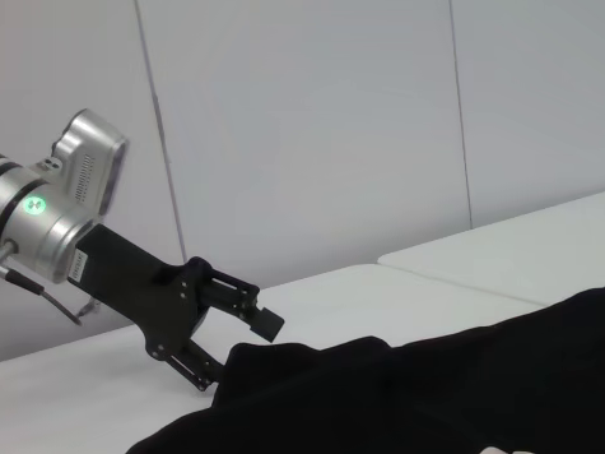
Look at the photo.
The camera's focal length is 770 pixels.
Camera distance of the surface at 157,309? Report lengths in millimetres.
584 millimetres
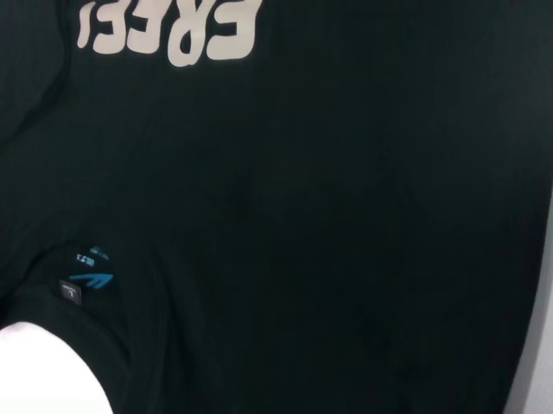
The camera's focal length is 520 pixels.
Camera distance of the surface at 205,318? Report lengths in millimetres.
261 millimetres
